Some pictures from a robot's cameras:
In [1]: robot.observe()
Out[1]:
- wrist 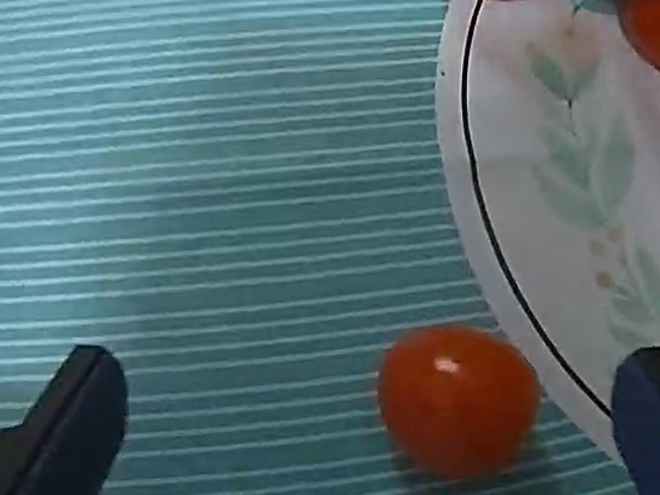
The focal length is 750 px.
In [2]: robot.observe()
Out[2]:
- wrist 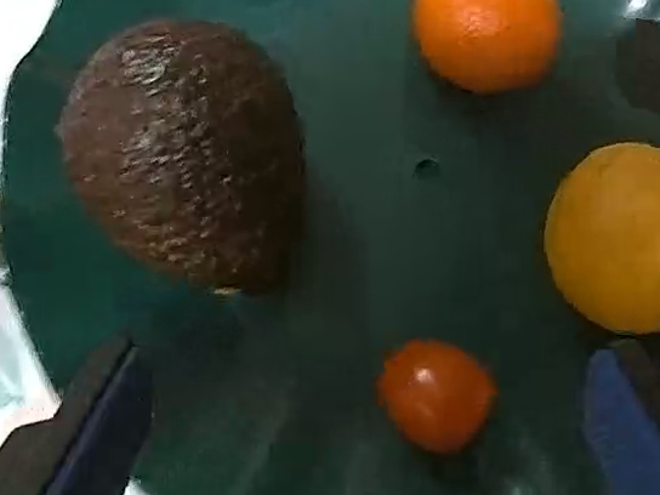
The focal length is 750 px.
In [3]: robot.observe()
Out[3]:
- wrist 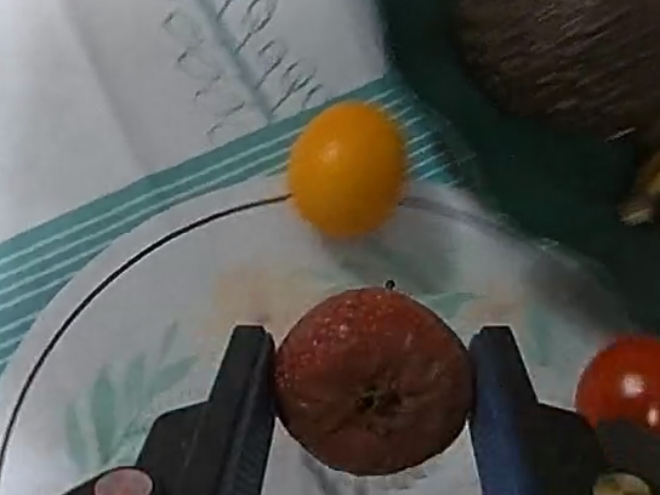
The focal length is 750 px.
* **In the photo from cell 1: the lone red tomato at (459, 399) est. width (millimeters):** 30
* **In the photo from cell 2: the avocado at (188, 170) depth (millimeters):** 164
